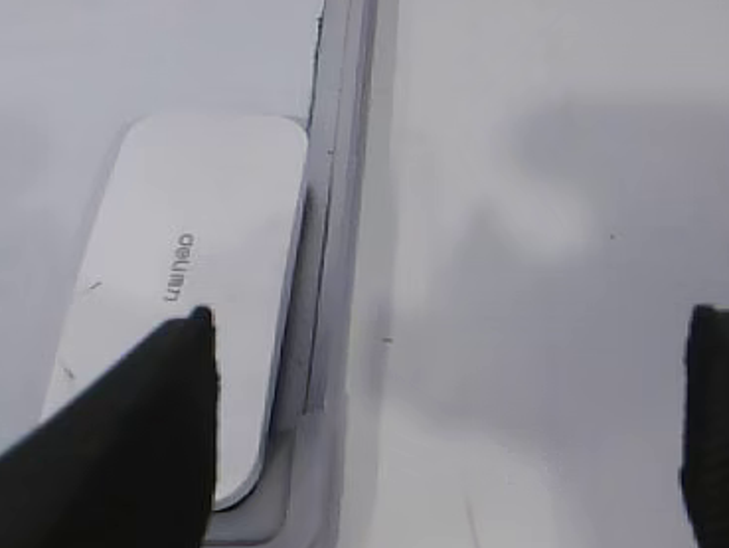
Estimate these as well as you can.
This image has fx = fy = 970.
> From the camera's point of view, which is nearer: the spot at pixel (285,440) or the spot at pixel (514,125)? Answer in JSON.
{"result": "spot at pixel (285,440)"}
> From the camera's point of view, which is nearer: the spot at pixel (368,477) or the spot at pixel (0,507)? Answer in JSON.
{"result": "spot at pixel (0,507)"}
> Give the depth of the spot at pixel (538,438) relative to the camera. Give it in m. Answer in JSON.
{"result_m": 0.316}
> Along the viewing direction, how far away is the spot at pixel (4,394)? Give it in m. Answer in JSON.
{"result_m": 0.321}
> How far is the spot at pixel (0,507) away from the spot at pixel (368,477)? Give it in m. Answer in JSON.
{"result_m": 0.238}
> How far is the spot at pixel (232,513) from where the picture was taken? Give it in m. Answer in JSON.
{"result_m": 0.293}
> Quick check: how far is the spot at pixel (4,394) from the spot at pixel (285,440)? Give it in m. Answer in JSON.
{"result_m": 0.091}
